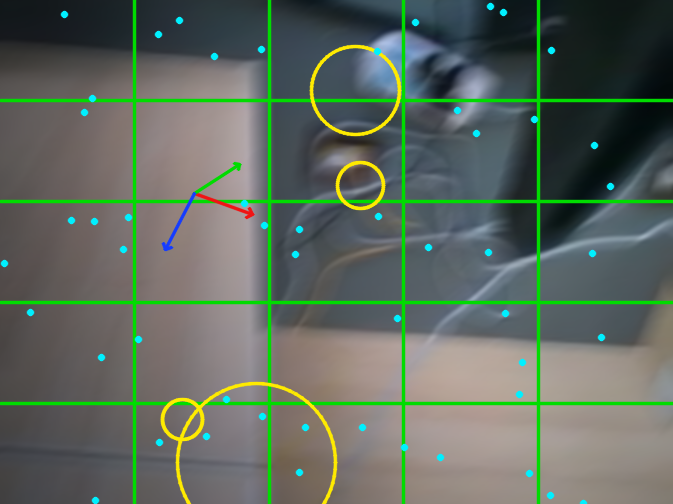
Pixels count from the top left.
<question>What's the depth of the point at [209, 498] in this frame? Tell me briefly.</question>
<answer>Maybe 0.402 m.</answer>
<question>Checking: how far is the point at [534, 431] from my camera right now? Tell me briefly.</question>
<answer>1.136 m.</answer>
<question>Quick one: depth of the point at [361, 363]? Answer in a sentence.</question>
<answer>It's 1.198 m away.</answer>
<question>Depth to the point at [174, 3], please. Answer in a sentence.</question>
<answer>That's 1.018 m.</answer>
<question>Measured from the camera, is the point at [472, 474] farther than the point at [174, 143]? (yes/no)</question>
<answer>Yes</answer>
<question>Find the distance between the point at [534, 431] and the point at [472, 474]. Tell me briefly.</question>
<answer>About 0.135 m, straight-line.</answer>
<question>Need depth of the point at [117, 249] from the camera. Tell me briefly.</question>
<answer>About 0.596 m.</answer>
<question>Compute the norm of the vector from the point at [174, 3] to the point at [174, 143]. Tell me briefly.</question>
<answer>Approximately 0.333 m.</answer>
